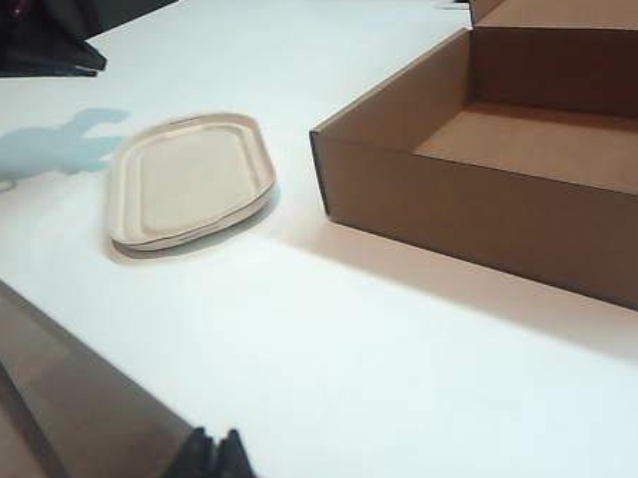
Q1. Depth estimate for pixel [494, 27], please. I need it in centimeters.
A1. 45.5cm

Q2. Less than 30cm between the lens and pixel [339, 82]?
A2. no

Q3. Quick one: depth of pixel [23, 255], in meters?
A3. 0.456m

